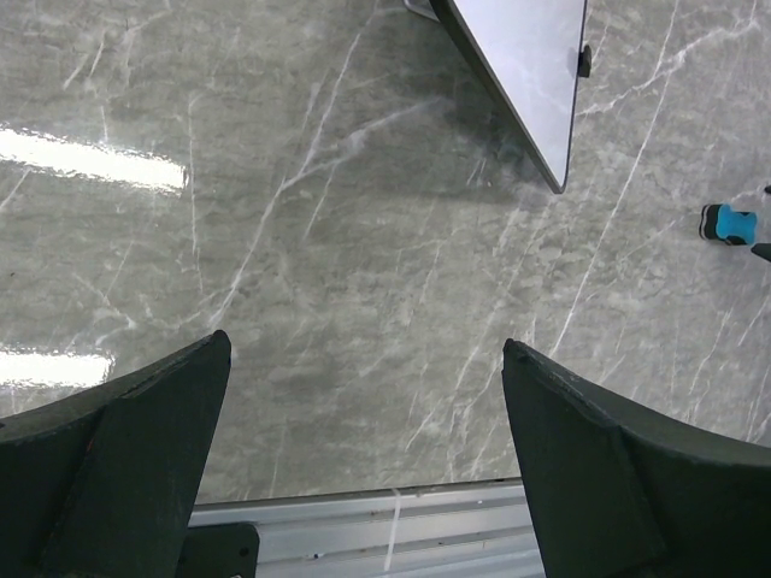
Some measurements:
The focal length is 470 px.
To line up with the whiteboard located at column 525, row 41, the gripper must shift right.
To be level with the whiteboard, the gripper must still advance 16.9 cm.
